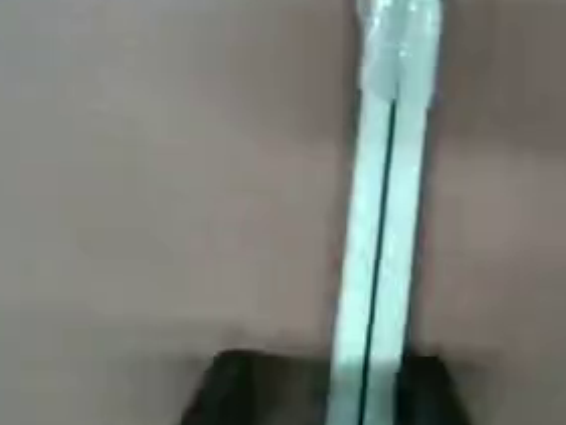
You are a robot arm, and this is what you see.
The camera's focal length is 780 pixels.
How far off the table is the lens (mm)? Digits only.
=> 145
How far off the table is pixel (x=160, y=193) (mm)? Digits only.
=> 0
